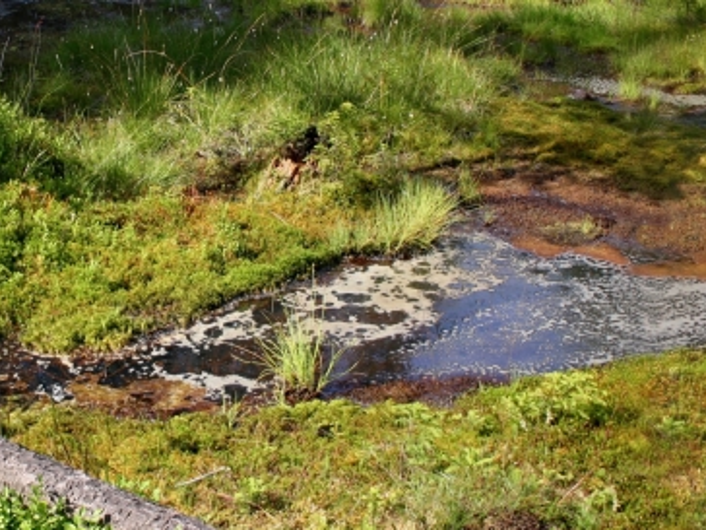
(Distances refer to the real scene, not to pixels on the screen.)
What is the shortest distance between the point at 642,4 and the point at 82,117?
28.5 feet

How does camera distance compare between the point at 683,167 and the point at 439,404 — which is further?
the point at 683,167

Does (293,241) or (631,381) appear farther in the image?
(293,241)

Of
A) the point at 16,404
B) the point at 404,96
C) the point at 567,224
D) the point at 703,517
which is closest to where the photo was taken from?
the point at 703,517

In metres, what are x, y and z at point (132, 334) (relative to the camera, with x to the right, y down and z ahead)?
(-1.15, 0.37, 6.36)

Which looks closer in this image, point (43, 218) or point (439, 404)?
point (439, 404)

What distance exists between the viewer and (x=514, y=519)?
4.31 meters

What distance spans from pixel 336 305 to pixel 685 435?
2.29 m

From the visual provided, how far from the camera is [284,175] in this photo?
28.3 ft

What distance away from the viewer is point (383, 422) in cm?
538

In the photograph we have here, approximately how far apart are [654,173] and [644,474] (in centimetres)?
509

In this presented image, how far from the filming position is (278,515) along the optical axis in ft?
14.6

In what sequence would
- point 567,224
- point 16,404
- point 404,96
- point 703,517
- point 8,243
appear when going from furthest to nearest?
point 404,96, point 567,224, point 8,243, point 16,404, point 703,517

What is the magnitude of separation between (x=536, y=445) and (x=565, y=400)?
0.26 m

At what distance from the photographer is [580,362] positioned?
6.31m

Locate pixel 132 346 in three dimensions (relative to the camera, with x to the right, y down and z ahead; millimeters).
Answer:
(-1139, 422, 6268)

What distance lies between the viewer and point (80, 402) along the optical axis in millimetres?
5619

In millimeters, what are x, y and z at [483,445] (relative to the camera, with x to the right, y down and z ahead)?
(536, 740, 5048)

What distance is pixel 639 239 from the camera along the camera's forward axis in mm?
8256

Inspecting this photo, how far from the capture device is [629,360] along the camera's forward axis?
6.30 metres

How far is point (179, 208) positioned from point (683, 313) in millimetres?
3139

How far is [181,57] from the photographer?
10.8 meters

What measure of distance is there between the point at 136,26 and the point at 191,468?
8099 millimetres
